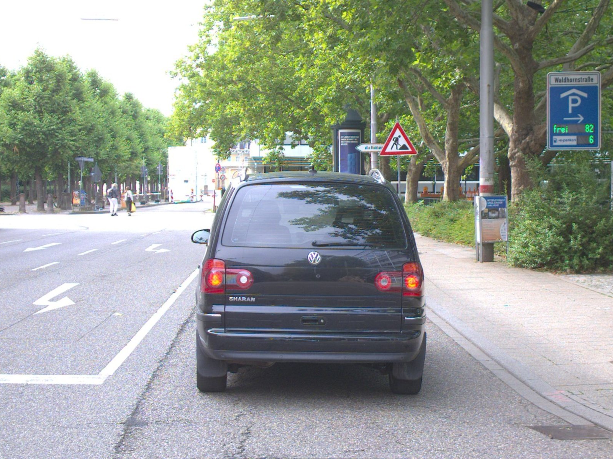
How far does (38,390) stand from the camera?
34.1 ft

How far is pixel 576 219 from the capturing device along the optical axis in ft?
75.7

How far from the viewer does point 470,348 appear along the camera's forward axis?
44.4 ft

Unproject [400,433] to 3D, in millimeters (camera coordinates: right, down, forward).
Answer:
(639, 1376, 8926)

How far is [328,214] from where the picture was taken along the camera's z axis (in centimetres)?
913

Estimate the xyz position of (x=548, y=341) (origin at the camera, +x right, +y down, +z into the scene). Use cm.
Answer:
(253, 116, 1372)

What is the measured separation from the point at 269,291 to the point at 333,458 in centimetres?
149

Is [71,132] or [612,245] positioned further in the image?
[71,132]

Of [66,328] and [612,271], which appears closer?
[66,328]

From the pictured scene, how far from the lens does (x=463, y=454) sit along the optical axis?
8.20 meters

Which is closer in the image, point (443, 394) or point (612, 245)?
point (443, 394)

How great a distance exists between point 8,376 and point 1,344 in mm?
2173

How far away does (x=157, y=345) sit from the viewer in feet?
43.8

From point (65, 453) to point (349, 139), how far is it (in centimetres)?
5265

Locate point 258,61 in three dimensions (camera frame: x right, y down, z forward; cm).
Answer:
(-219, -752, 5913)

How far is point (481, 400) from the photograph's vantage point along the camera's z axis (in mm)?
10365

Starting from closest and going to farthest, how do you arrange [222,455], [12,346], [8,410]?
[222,455] < [8,410] < [12,346]

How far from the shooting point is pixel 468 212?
35.8m

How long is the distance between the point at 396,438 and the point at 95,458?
2.02 metres

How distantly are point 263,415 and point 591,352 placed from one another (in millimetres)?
4644

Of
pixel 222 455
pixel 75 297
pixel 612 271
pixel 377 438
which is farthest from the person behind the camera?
pixel 612 271

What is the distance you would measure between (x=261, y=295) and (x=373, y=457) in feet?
5.17

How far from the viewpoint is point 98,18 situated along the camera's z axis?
53362mm
